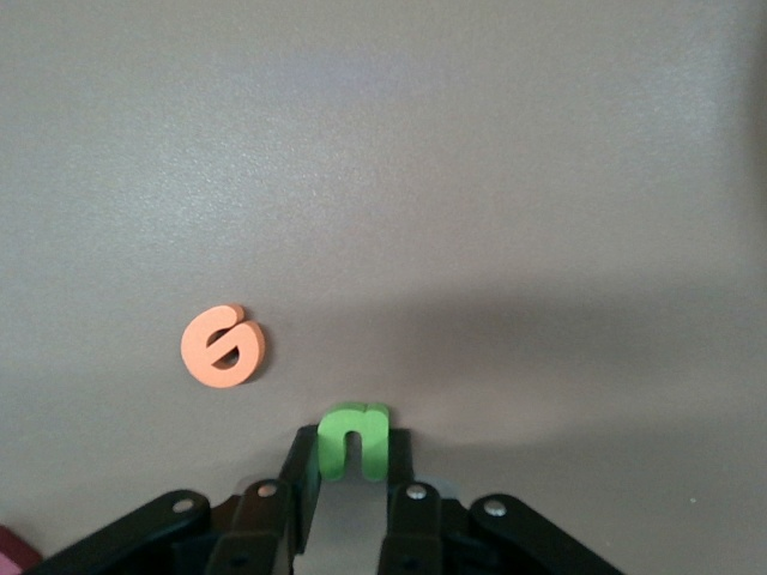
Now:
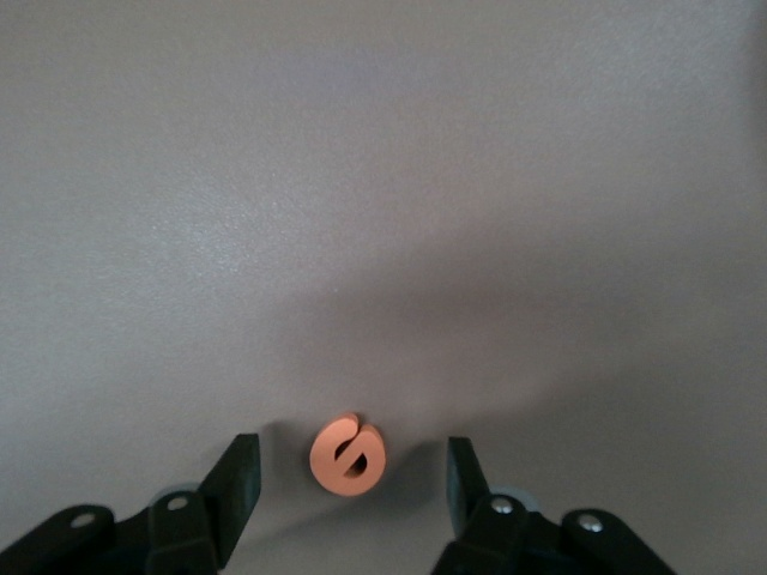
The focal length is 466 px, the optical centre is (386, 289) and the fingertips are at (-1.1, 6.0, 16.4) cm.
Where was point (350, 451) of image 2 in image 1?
[224, 341]
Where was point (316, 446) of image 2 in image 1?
[190, 328]
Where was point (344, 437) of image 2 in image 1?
[221, 326]
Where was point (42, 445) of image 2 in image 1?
out of view
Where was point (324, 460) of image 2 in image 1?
[195, 344]
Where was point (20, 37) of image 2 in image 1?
out of view
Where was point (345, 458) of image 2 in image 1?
[218, 347]
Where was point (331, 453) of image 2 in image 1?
[203, 339]
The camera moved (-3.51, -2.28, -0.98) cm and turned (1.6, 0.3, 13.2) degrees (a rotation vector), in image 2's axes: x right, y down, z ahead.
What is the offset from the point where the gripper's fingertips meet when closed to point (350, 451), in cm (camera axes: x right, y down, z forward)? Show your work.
Match in image 1: (224, 341)
Lens distortion: small
Without the rotation = (224, 341) rotated by (-1.6, -0.3, -13.2) degrees = (238, 390)
Shift in x = 238 - 350 = -112 px
Pixels from centre = 238 - 386 = -148 px
Depth = (focal length * move right - pixels from centre * move ahead) / shift = (466 * (-3.51) - (-148) * (-0.98)) / (-112) = (-1635.66 - 145.04) / (-112) = -1780.7 / (-112) = 15.9 cm
Right of the camera = (x - centre x) * depth / focal length = (350 - 386) * 15.9 / 466 = -1.2 cm
Down from the camera = (y - centre y) * depth / focal length = (451 - 289) * 15.9 / 466 = 5.5 cm
Offset = (right, down, depth) - fingertips = (-1.2, 5.5, 15.9) - (-1.1, 6.0, 16.4) = (-0.1, -0.5, -0.5) cm
Between the fingers? yes
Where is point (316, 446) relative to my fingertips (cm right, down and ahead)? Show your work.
Match in image 1: (190, 328)
Lens distortion: small
Without the rotation = (190, 328) rotated by (-1.6, -0.3, -13.2) degrees = (202, 385)
Shift in x = 202 - 316 = -114 px
Pixels from centre = 202 - 386 = -184 px
Depth = (focal length * move right - pixels from centre * move ahead) / shift = (466 * (-3.51) - (-184) * (-0.98)) / (-114) = (-1635.66 - 180.32) / (-114) = -1815.98 / (-114) = 15.9 cm
Right of the camera = (x - centre x) * depth / focal length = (316 - 386) * 15.9 / 466 = -2.4 cm
Down from the camera = (y - centre y) * depth / focal length = (446 - 289) * 15.9 / 466 = 5.4 cm
Offset = (right, down, depth) - fingertips = (-2.4, 5.4, 15.9) - (-1.1, 6.0, 16.4) = (-1.3, -0.6, -0.5) cm
Between the fingers? yes
